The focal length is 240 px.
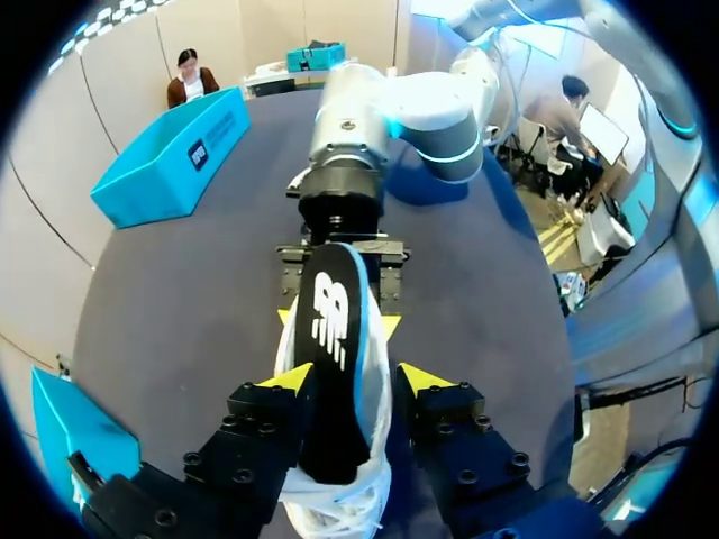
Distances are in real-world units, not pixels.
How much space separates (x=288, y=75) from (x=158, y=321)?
64.60 inches

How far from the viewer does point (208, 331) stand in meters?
0.260

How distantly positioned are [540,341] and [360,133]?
353 millimetres

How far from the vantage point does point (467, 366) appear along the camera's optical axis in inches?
9.54

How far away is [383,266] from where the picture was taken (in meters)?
0.228

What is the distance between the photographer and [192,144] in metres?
0.320

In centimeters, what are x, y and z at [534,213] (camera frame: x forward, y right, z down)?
(143.4, 137.4, -47.6)

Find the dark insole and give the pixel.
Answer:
[331, 338]

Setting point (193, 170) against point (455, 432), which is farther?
point (193, 170)

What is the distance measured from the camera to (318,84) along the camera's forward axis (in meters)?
1.375

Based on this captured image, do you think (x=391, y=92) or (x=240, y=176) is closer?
(x=391, y=92)

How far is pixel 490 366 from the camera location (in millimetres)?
240

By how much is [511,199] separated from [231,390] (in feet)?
1.833

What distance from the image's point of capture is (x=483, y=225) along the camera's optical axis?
34.6 cm

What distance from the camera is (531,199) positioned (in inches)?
59.45

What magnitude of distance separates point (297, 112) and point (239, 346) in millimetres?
640

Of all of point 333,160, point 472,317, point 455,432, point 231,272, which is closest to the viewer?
point 455,432

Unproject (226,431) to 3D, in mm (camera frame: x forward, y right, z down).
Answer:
(62, -47, 56)
